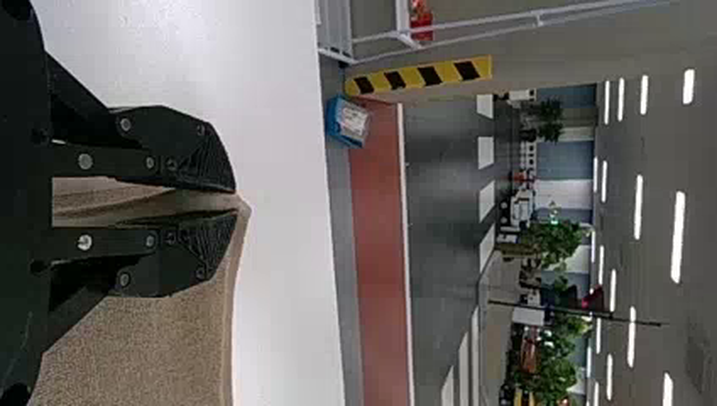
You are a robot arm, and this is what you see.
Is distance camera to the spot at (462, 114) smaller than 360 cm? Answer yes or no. No
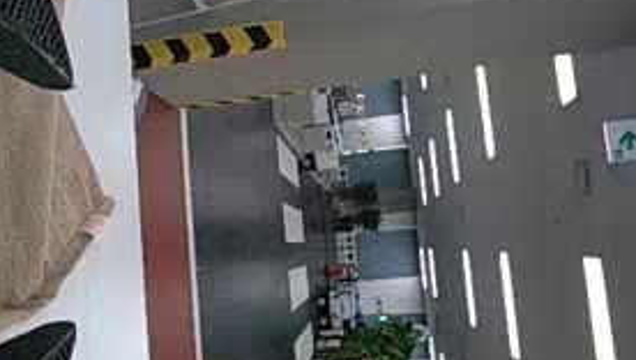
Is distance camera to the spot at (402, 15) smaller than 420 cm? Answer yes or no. Yes
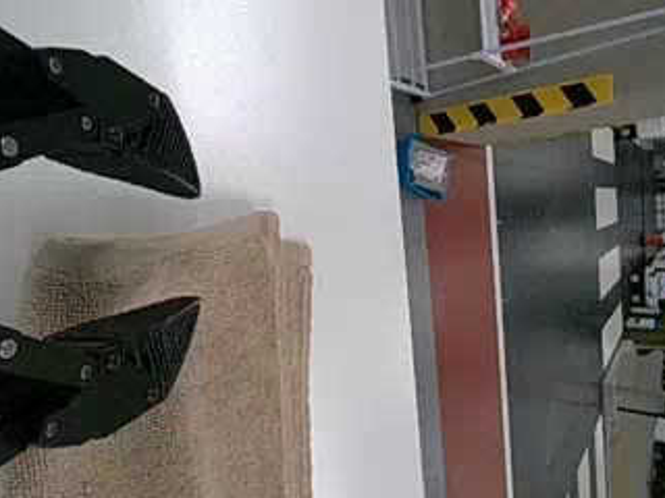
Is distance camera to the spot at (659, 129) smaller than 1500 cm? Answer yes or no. Yes
